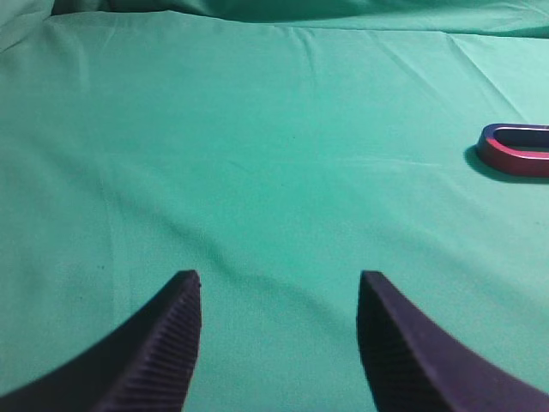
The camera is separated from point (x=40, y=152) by 333 mm.
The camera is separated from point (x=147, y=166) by 328 mm.
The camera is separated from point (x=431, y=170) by 344 mm.
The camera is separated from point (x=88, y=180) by 310 mm.
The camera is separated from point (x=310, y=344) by 221 mm.
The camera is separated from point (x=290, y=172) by 332 mm.
